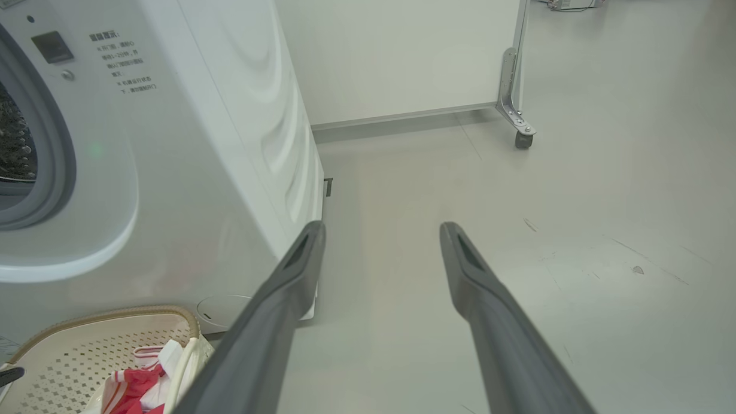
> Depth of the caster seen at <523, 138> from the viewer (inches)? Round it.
Close to 31 inches.
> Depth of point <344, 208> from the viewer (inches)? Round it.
Close to 28 inches.
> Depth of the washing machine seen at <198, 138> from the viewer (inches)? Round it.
Close to 10 inches.
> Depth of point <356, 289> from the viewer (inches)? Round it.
Close to 21 inches.
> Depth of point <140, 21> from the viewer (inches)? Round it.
Close to 8 inches.
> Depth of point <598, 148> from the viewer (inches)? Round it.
Close to 30 inches.
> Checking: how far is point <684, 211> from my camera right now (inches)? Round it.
22 inches from the camera.
